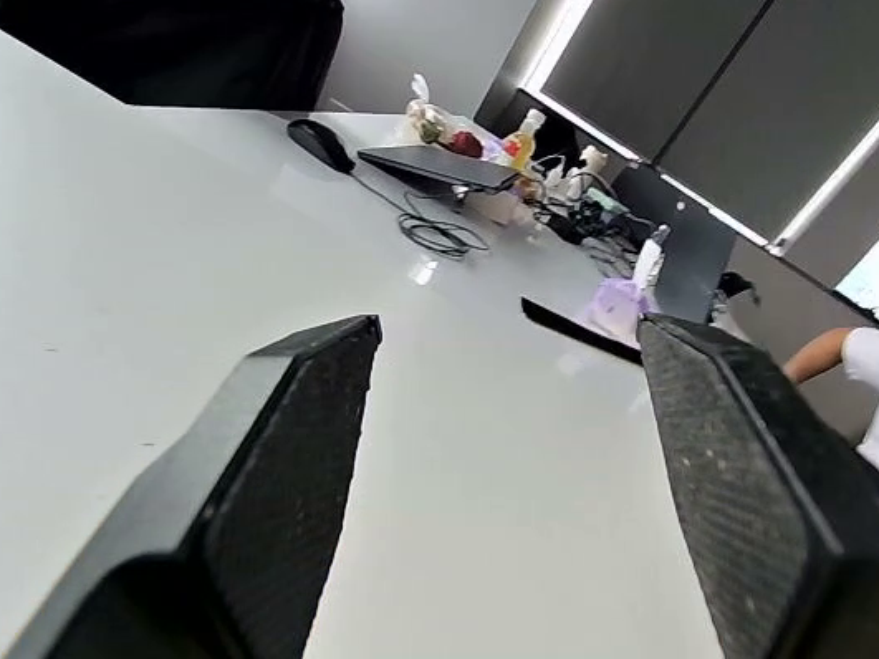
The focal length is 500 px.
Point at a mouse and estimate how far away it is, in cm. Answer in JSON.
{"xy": [307, 133], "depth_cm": 69.5}
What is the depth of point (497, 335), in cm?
53.9
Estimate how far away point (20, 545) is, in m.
0.176
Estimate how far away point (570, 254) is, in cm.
107.8
